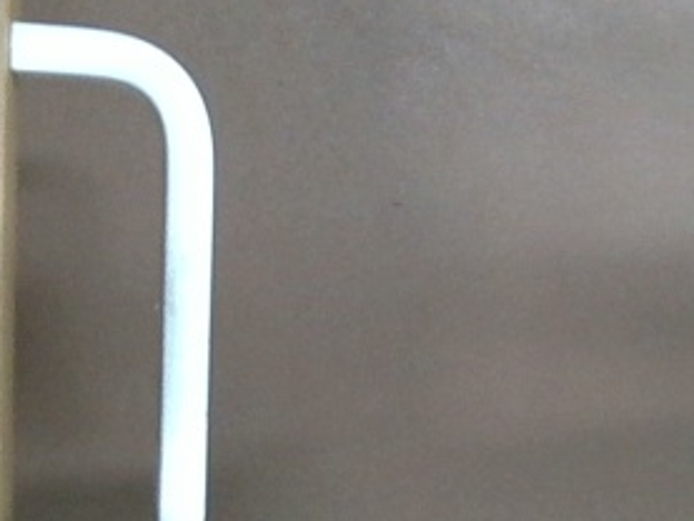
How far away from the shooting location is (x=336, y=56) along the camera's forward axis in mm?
294

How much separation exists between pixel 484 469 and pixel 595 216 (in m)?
0.089

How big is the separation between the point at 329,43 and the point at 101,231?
8.8 centimetres

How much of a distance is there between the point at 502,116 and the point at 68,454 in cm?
16.7

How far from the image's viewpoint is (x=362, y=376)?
0.305 meters

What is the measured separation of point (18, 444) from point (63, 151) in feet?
0.285

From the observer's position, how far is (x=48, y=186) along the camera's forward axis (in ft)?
0.937

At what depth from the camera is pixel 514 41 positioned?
30.1 cm

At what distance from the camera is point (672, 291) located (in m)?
0.318

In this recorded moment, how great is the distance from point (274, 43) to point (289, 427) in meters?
0.117

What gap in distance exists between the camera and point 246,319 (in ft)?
0.978

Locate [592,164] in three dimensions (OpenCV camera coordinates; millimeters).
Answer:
(79, -31, 309)

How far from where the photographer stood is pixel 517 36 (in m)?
0.301

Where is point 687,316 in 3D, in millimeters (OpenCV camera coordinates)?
(114, 19, 319)

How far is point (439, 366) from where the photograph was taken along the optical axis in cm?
30.9

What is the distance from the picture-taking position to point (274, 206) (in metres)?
0.296

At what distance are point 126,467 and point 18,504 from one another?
0.106 feet

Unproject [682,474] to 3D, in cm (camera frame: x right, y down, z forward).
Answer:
(11.4, 7.2, 32.5)
